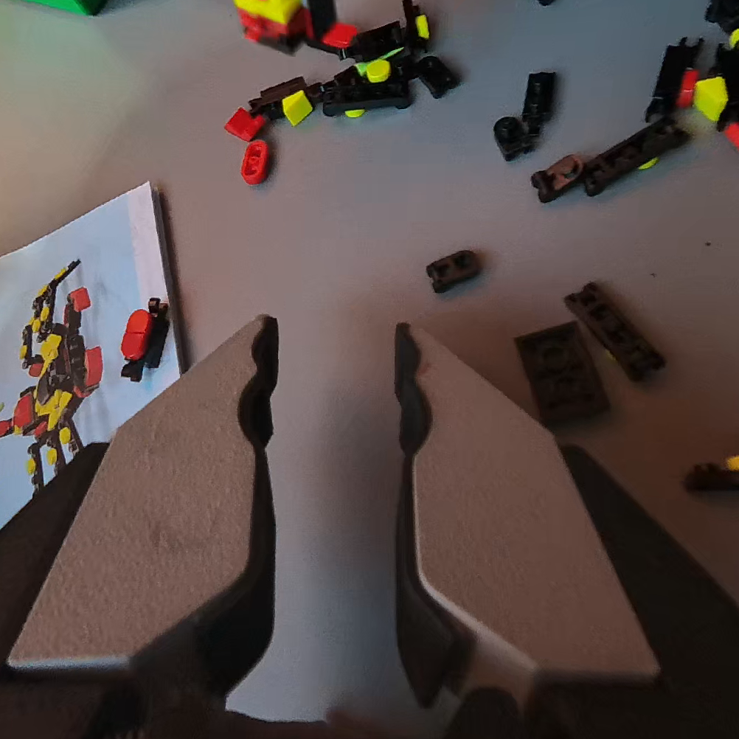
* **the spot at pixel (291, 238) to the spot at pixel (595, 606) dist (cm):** 15
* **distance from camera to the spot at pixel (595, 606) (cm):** 7
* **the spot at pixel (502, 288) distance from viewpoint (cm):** 17
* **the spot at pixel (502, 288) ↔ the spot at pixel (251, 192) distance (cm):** 9
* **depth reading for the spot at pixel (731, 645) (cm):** 7
